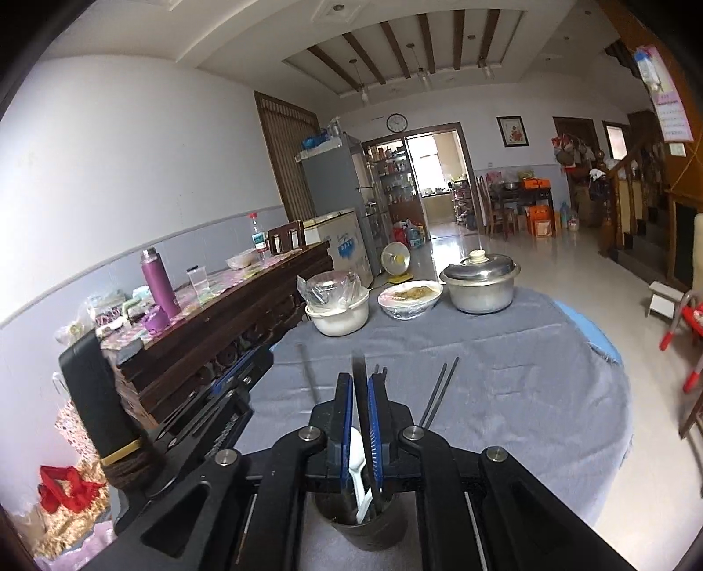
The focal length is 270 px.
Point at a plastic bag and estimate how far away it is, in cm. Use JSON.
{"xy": [338, 308], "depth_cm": 68.4}
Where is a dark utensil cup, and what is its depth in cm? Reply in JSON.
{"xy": [365, 527], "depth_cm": 17.4}
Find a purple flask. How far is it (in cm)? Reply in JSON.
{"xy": [161, 286], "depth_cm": 57.5}
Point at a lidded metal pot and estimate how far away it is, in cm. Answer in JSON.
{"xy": [481, 281], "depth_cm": 58.4}
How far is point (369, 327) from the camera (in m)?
0.735
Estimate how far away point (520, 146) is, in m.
3.405
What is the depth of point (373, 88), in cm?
314.1
